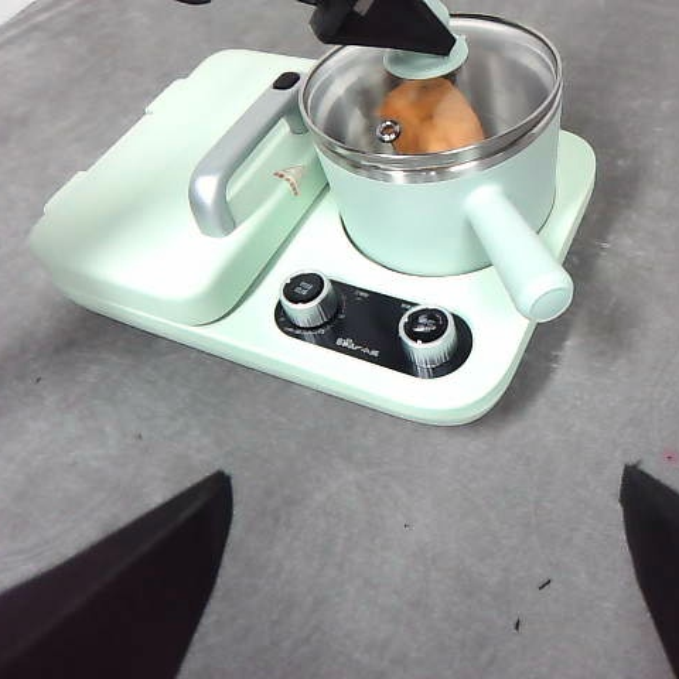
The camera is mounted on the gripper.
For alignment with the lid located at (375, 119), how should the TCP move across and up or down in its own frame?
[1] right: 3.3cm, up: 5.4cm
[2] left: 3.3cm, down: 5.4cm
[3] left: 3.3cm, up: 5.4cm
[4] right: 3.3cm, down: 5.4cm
[3] left: 3.3cm, up: 5.4cm
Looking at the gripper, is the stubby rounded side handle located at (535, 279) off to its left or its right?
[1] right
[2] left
[1] right
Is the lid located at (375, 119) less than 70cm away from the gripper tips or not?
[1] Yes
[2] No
[1] Yes
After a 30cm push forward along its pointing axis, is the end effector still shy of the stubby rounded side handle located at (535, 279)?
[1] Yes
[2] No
[2] No
